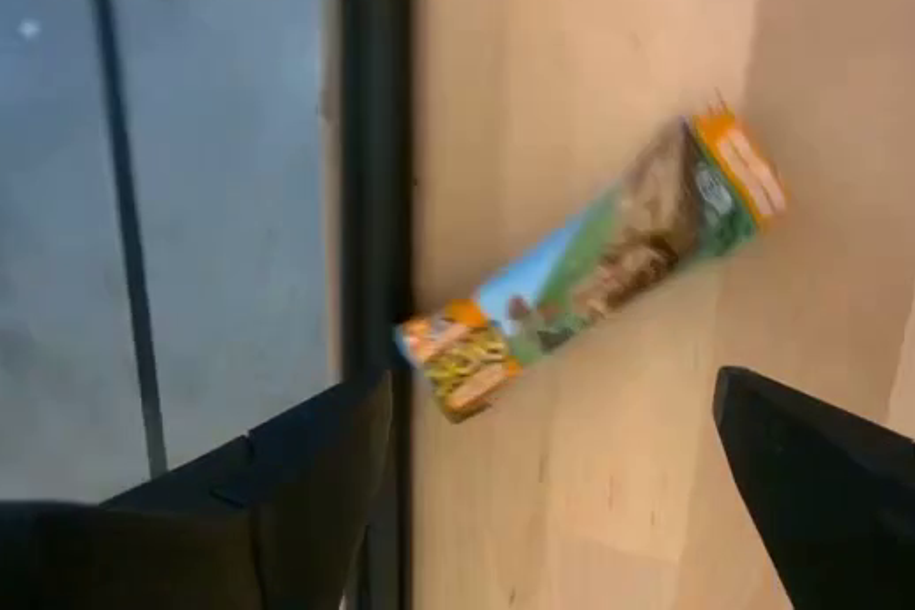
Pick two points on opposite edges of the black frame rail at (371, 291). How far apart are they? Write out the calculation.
Actual size ≈ 2.3 cm
Opposite edges: (341, 291), (410, 291)
Apparent size = 410 - 341 = 69 px
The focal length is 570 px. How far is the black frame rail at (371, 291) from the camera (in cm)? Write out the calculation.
Depth = focal length * actual size / apparent size = 570 * 2.3 / 69 = 19.0 cm
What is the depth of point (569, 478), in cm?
19.3
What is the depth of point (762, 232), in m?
0.160
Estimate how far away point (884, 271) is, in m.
0.150
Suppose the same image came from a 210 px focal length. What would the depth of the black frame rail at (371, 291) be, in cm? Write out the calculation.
Depth = focal length * actual size / apparent size = 210 * 2.3 / 69 = 7.0 cm
